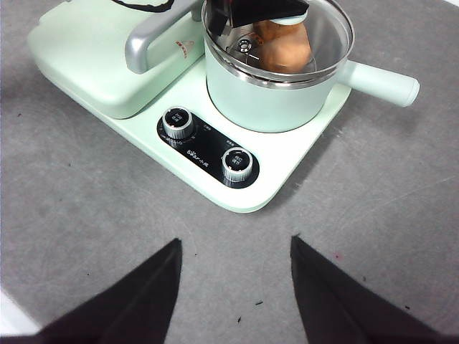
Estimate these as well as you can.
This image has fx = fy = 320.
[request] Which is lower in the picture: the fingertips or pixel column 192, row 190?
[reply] The fingertips.
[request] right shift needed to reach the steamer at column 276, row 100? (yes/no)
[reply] Yes.
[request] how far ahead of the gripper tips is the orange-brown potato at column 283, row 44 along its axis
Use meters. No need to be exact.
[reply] 0.26 meters.
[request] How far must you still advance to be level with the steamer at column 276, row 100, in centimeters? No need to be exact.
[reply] 22 centimeters.
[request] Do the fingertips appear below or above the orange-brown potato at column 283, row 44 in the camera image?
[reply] Below.
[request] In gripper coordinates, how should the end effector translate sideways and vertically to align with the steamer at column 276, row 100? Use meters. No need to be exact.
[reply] 0.04 meters right; 0.02 meters up.
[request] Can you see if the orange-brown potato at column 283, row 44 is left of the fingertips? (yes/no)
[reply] No.
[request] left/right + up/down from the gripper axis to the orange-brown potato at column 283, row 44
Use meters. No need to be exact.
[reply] 0.05 meters right; 0.07 meters up.
